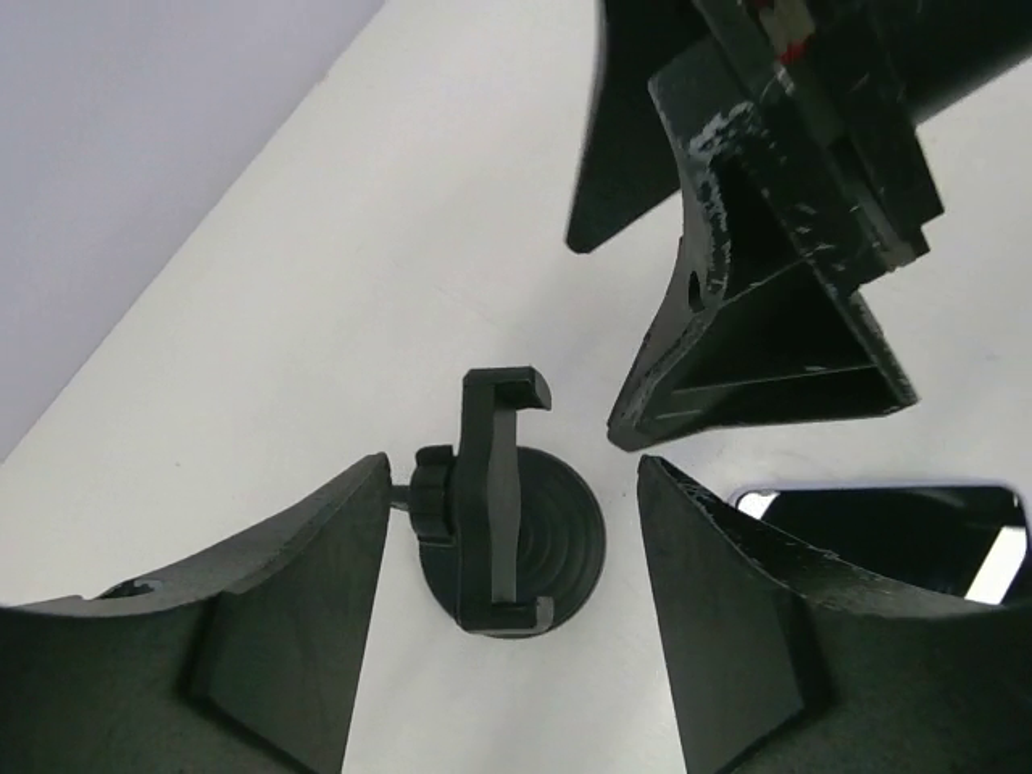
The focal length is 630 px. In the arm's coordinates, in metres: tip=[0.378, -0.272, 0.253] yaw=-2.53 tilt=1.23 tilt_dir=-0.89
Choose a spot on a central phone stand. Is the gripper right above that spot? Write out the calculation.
Central phone stand: at (503, 526)
Spot straight below the gripper: (590, 559)
Error right in the picture ≈ -0.012 m
Error up in the picture ≈ -0.006 m (measured parallel to the ground, though from here the point appears above the landing spot)
Picture right, in the arm's axes = (cos(yaw), sin(yaw)) = (cos(-2.53), sin(-2.53)) = (-0.819, -0.574)
Picture up, in the arm's axes = (-sin(yaw), cos(yaw)) = (0.574, -0.819)
Move = error right · picture right + error up · picture up = -0.012 · (-0.819, -0.574) + (-0.006) · (0.574, -0.819) = (0.006, 0.012) m
New position = tip + move = (0.378, -0.272) + (0.006, 0.012) = (0.384, -0.260) m
Length of the move = √(0.006² + 0.012²) = 0.013 m
Lined up (within 0.02 m)? 0.013 < 0.02, so yes
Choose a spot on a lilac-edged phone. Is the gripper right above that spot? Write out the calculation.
Lilac-edged phone: at (881, 532)
Spot straight below the gripper: (590, 559)
Error right in the picture ≈ 0.157 m
Error up in the picture ≈ 0.012 m
Picture right, in the arm's axes = (cos(yaw), sin(yaw)) = (cos(-2.53), sin(-2.53)) = (-0.819, -0.574)
Picture up, in the arm's axes = (-sin(yaw), cos(yaw)) = (0.574, -0.819)
Move = error right · picture right + error up · picture up = 0.157 · (-0.819, -0.574) + 0.012 · (0.574, -0.819) = (-0.122, -0.100) m
New position = tip + move = (0.378, -0.272) + (-0.122, -0.100) = (0.256, -0.372) m
Length of the move = √((-0.122)² + (-0.100)²) = 0.158 m
Lined up (within 0.02 m)? 0.158 ≥ 0.02, so no
